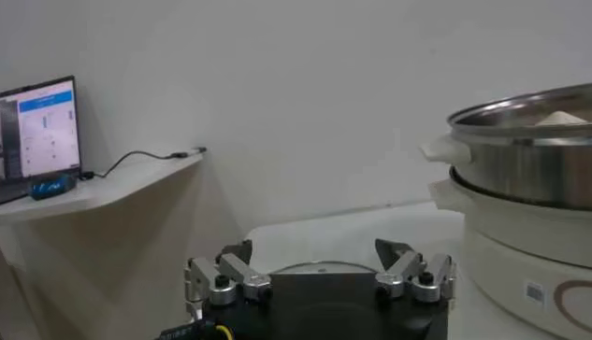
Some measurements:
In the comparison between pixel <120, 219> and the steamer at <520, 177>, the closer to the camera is the steamer at <520, 177>.
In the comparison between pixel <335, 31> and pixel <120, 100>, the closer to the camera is pixel <335, 31>.
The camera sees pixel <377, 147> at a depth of 69.5 centimeters.
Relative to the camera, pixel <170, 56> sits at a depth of 71.9 centimeters.
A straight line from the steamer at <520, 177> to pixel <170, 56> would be 71.9 centimeters long.
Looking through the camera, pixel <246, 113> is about 72.2 centimeters away.
